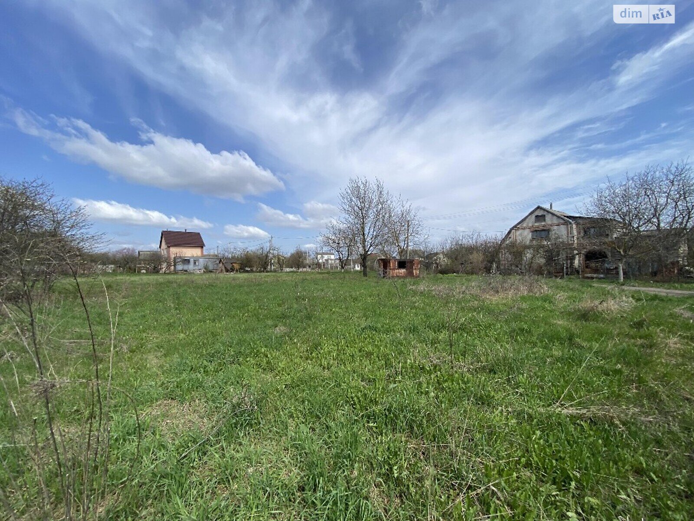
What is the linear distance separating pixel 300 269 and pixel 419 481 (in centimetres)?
5307

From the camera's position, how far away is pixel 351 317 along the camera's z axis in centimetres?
749

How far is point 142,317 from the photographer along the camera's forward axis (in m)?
8.38

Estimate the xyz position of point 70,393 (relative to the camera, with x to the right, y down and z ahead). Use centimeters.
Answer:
(-340, 162, 338)

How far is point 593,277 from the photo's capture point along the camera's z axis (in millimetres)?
22547

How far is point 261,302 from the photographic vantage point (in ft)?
34.2

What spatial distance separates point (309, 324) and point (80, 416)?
4288 mm

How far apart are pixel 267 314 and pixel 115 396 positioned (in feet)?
16.0

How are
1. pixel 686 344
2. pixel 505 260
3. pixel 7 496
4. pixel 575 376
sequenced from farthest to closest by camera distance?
pixel 505 260 → pixel 686 344 → pixel 575 376 → pixel 7 496

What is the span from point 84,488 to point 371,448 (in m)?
1.89

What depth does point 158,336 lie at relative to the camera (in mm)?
6363

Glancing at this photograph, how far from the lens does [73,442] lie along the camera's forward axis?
2.24 m

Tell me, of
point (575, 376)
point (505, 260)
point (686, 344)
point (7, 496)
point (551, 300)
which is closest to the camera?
point (7, 496)

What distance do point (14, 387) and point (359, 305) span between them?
7322mm

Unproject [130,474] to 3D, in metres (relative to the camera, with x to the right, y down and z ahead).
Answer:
(-1.58, 1.56, 2.01)

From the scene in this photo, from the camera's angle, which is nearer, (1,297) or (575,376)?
(1,297)

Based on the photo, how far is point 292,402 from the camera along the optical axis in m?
3.17

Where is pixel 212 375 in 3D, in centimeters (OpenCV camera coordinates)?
(-197, 168, 404)

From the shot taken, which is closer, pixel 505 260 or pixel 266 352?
pixel 266 352

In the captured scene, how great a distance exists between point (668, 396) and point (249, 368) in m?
5.23

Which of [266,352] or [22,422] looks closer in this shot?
[22,422]

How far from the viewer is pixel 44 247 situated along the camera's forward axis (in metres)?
2.02

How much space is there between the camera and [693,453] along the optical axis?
7.39 feet
